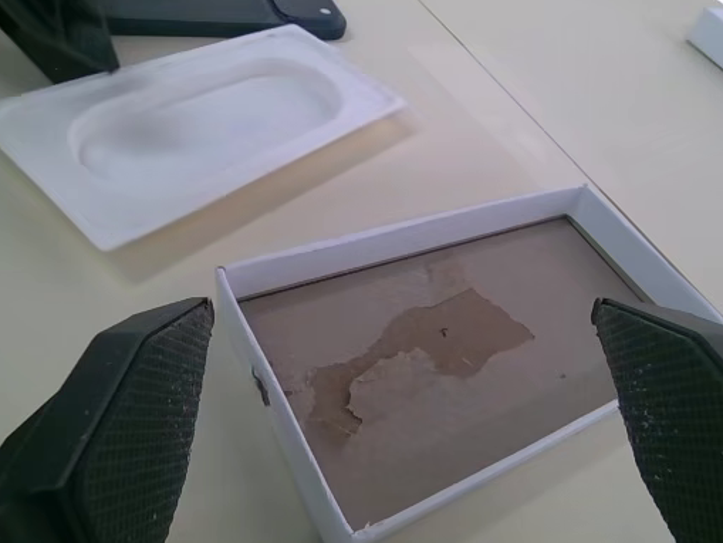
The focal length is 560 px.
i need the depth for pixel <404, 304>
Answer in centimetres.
around 21.3 cm
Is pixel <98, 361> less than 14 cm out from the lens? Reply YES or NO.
YES
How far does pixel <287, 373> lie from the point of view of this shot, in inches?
around 7.1 in
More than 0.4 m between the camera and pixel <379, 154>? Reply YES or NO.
NO
